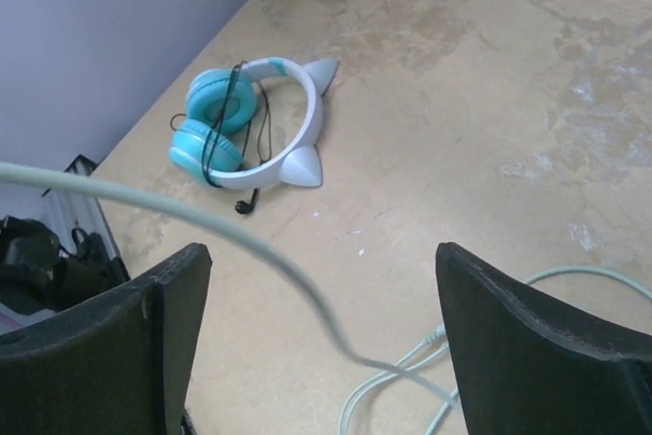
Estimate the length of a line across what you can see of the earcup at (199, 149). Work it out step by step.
True size ≈ 7.8 cm
Edges: (175, 133), (232, 171)
Size in pixels = √((232 − 175)² + (171 − 133)²) = 69 px
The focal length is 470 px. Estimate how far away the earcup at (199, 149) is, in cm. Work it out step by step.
Distance = focal length × true size / size in pixels = 470 × 7.8 / 69 = 53.1 cm
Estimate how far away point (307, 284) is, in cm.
43.3
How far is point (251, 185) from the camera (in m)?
0.51
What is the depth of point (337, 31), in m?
0.59
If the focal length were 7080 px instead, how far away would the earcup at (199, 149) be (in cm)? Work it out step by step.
Distance = focal length × true size / size in pixels = 7080 × 7.8 / 69 = 800.3 cm
